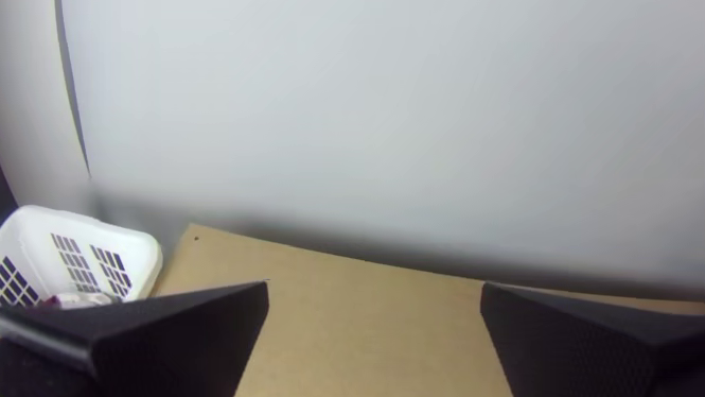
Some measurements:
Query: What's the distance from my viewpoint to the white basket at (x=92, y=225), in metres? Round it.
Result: 0.47m
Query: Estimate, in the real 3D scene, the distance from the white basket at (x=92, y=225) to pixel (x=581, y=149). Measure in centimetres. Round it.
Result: 77cm
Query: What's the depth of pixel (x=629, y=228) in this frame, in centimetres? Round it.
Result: 54cm
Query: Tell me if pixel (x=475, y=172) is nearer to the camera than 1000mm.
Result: yes
